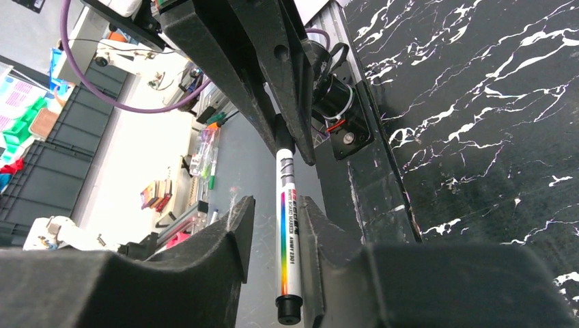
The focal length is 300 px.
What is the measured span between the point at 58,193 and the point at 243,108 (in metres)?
2.199

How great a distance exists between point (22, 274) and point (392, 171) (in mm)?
391

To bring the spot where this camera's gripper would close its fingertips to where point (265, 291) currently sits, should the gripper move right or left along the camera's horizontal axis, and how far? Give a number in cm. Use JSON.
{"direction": "left", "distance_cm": 3.3}

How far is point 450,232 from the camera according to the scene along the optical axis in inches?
11.93

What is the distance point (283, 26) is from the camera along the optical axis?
159 mm

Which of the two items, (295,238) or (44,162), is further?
(44,162)

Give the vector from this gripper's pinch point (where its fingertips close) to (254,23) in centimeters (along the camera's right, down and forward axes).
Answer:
(-1.1, -9.3, 0.6)

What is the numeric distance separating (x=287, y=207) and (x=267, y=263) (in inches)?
15.54

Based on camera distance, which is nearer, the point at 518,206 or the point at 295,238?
the point at 295,238

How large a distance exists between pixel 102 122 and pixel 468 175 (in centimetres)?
251.0

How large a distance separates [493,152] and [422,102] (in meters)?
0.116

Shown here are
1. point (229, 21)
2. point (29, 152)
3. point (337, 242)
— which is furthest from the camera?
point (29, 152)

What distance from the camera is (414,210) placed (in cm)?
34.2

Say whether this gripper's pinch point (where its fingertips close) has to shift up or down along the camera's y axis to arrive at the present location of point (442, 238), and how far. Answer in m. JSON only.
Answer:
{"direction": "down", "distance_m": 0.057}

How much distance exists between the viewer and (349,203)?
1.374ft

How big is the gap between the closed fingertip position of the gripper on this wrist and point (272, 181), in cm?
44.2

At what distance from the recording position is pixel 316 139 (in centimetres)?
52.5

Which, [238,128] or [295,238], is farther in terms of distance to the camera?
[238,128]

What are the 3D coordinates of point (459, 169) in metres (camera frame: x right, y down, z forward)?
(0.184, 0.003, 0.320)

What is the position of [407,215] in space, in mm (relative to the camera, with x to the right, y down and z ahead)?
(139, 57, 349)

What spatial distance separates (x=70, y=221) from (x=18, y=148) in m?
1.581

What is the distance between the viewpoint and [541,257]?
0.244 metres

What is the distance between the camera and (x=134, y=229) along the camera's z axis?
2.035 meters

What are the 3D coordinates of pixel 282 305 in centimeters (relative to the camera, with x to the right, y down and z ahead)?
(-0.3, 5.2, 11.1)

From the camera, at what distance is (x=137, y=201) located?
2103 millimetres

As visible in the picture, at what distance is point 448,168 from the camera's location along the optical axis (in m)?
0.329

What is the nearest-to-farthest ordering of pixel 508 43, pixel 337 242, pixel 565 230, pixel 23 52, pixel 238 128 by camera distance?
pixel 337 242 < pixel 565 230 < pixel 508 43 < pixel 238 128 < pixel 23 52
